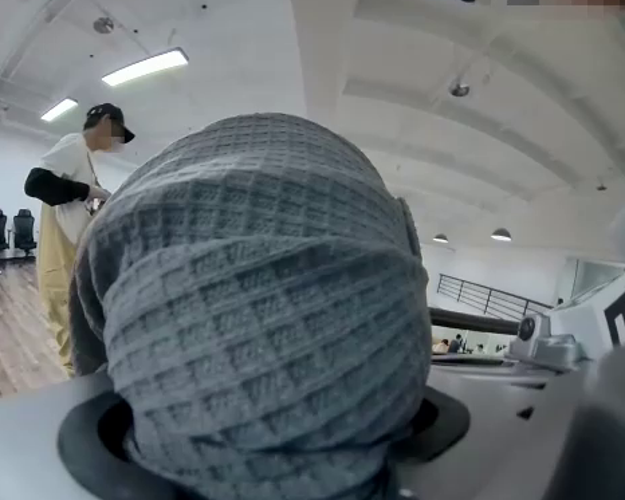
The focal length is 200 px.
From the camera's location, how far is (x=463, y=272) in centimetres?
700.5

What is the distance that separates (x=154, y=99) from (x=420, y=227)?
835.2 cm

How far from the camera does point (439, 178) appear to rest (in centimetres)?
510.6

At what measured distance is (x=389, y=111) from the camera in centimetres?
310.8

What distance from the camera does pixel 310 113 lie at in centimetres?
135.9

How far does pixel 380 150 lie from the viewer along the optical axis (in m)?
4.483

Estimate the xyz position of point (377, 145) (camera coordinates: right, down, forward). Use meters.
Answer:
(1.479, -2.301, 4.263)

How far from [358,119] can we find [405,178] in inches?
107.90

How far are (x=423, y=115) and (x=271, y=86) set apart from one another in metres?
2.534

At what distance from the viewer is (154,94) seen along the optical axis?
98.77 inches

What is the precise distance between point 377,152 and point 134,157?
229.49 inches

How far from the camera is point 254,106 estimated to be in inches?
132.04

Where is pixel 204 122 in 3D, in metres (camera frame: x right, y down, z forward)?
(-2.317, -2.970, 3.790)

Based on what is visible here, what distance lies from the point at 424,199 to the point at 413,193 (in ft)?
1.421

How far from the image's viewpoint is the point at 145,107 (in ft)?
9.141

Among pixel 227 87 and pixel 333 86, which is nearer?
pixel 333 86

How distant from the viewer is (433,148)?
3.880 m

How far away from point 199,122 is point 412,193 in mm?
6165

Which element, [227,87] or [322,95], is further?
[227,87]

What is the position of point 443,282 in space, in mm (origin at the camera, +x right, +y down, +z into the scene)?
(5508, 1251, 7938)
